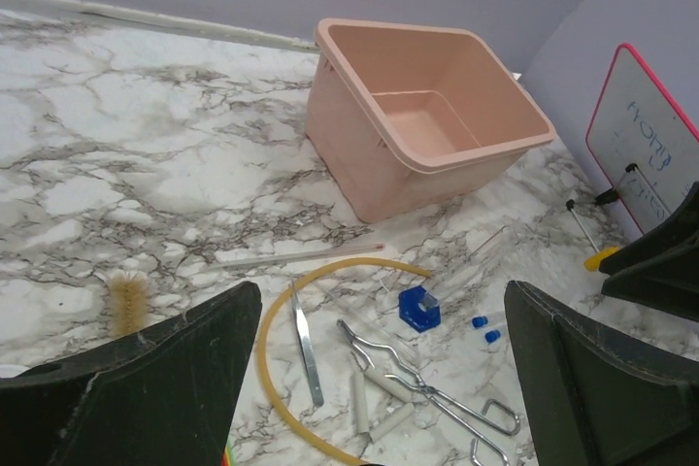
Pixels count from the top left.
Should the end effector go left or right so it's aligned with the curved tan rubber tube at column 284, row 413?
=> left
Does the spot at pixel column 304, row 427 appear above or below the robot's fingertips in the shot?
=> below
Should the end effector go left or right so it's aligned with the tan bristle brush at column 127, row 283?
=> left
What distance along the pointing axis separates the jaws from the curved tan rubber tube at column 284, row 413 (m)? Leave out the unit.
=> 0.035
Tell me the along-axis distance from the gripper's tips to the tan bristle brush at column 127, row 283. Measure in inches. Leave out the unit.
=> 4.3
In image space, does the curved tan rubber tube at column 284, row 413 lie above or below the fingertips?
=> below
